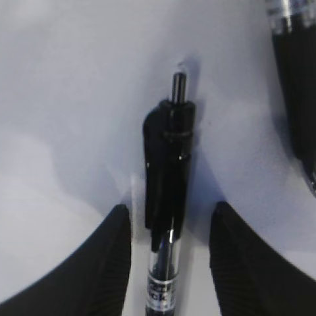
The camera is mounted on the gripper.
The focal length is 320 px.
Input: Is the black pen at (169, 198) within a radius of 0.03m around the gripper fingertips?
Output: yes
